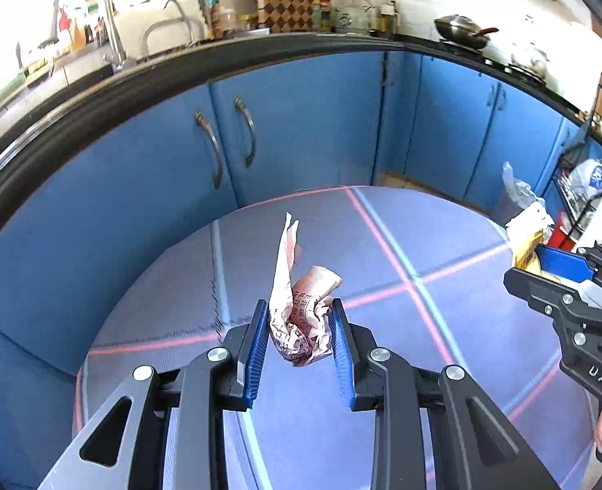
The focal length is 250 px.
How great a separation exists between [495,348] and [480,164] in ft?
3.98

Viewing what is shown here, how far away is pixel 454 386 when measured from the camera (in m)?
0.06

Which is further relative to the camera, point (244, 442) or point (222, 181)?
point (222, 181)

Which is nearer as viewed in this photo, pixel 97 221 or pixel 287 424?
pixel 287 424

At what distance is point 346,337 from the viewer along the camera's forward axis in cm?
8.7

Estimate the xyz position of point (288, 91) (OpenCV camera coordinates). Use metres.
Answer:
(-0.021, -0.258, 0.365)

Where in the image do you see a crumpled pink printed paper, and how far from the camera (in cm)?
[300, 313], 10.3 cm

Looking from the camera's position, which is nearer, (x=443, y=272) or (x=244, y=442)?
(x=244, y=442)

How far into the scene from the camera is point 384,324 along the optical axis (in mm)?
191

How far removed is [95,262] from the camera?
20.0cm

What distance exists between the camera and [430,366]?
0.537ft

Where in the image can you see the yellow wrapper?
(527, 240)

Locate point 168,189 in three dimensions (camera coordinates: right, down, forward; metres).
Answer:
(-0.155, -0.065, 0.260)

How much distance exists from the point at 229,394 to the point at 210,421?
0.61 inches

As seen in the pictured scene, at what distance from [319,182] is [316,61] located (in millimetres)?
300

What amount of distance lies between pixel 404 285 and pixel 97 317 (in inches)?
13.38

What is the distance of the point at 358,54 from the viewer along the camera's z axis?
51.0cm

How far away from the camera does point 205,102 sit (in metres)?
0.25

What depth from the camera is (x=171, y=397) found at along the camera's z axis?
61mm

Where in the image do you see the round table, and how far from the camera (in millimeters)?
(462,240), 246 millimeters
